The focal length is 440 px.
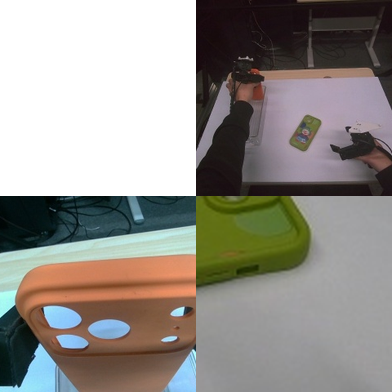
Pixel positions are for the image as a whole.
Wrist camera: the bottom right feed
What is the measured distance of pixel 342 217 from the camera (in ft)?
0.791

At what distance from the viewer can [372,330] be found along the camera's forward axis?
19.4cm

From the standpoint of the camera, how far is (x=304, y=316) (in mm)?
194

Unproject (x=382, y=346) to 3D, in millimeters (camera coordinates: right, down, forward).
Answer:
(34, 21, 189)

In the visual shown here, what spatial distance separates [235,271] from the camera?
19.9 centimetres

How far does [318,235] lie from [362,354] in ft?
0.234

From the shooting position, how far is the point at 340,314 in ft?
0.648

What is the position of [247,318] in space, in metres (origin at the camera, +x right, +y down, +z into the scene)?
(-0.020, 0.010, 0.189)

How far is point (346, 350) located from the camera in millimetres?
185

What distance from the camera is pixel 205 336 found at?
0.590ft

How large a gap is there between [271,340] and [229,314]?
0.072 feet

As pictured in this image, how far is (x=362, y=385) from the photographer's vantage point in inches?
6.91

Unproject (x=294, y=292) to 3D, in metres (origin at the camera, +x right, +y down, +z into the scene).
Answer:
(-0.001, -0.001, 0.203)

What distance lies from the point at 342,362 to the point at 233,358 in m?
0.043

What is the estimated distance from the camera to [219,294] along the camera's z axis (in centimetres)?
19.6
